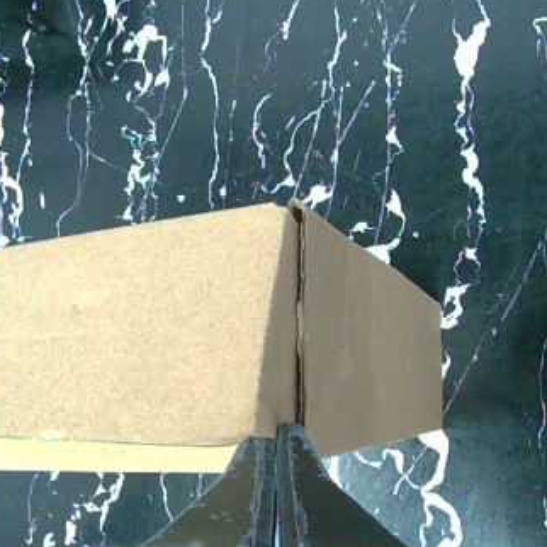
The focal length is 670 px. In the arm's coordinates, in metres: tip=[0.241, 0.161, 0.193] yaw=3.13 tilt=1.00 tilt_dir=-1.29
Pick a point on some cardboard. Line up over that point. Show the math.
Cardboard: pixel (135, 349)
Going straight down, the gripper lands at: (351, 428)
Gap right in the image ~ -0.030 m
Gap up in the image ~ 0.021 m
Image right, in the arm's axes = (cos(yaw), sin(yaw)) = (cos(3.13), sin(3.13)) = (-1.000, 0.012)
Image up, in the arm's axes = (-sin(yaw), cos(yaw)) = (-0.012, -1.000)
Move = gap right * image right + gap up * image up = -0.030 * (-1.000, 0.012) + 0.021 * (-0.012, -1.000) = (0.030, -0.021) m
New position = tip + move = (0.241, 0.161) + (0.030, -0.021) = (0.271, 0.140) m
Distance to move = sqrt(0.030**2 + (-0.021)**2) = 0.037 m
Lined up before the move (within 0.02 m)? 0.037 >= 0.02, so no
